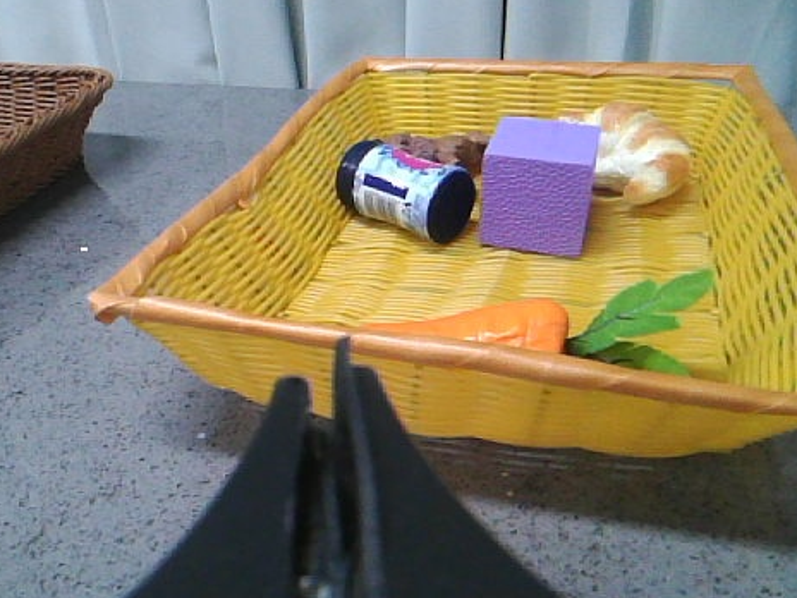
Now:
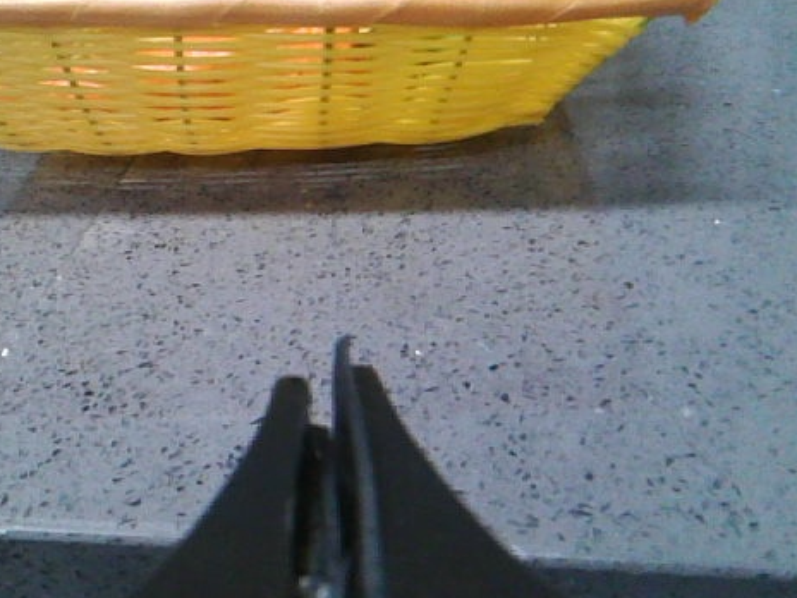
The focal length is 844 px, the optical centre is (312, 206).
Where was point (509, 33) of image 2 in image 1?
[712, 410]
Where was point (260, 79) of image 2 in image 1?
[482, 401]
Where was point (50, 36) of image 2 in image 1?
[317, 352]
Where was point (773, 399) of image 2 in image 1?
out of view
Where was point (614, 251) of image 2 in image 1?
out of view
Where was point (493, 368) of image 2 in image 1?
out of view
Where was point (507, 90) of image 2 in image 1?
[705, 439]
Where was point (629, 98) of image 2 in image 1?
out of view
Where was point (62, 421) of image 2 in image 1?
out of view
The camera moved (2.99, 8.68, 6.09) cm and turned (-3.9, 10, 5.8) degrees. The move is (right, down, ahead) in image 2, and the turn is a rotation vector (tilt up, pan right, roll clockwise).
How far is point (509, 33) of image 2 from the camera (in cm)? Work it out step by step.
Match in image 1: (712, 410)
Lens distortion: small
Without the rotation = (712, 410) rotated by (3.9, -10, -5.8) degrees = (554, 308)
Disparity in y = 308 - 33 = 275 px
Pixels from centre = 308 - 206 = 102 px
Depth = (focal length · move down - pixels from centre · move ahead) / disparity = (844 · 8.68 - 102 · 6.09) / 275 = (7325.92 - 621.18) / 275 = 6704.74 / 275 = 24.4 cm
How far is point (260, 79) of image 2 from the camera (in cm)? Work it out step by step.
Match in image 1: (482, 401)
Lens distortion: small
Without the rotation = (482, 401) rotated by (3.9, -10, -5.8) degrees = (347, 328)
Disparity in y = 328 - 79 = 249 px
Pixels from centre = 328 - 206 = 122 px
Depth = (focal length · move down - pixels from centre · move ahead) / disparity = (844 · 8.68 - 122 · 6.09) / 249 = (7325.92 - 742.98) / 249 = 6582.94 / 249 = 26.4 cm
